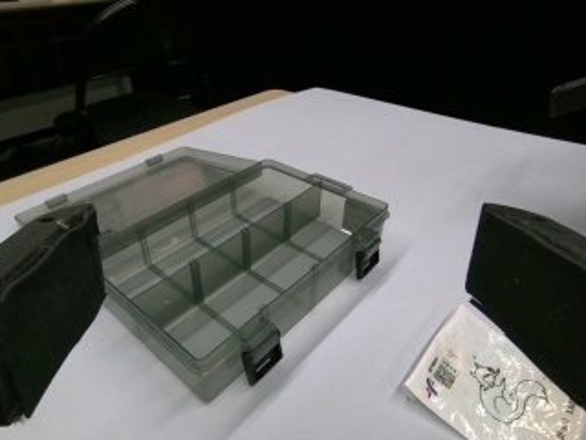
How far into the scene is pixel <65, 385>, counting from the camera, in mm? 220 mm
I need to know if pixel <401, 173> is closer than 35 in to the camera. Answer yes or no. yes
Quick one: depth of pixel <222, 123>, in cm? 56.1 cm
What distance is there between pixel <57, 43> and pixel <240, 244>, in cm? 165.6 cm
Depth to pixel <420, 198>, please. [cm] 40.9 cm
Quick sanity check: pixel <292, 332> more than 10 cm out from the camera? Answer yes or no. yes
